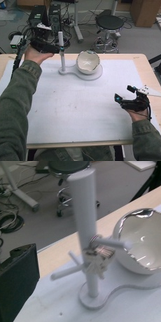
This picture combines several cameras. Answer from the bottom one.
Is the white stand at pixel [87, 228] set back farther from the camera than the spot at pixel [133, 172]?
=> no
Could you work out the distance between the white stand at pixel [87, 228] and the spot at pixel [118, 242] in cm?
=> Roughly 3.4 cm.
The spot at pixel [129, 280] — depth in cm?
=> Somewhere near 30.9 cm.
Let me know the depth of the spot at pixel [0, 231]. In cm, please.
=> About 136.3 cm.
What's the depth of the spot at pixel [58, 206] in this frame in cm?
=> Close to 141.7 cm.
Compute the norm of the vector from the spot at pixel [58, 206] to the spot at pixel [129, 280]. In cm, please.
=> Approximately 121.5 cm.
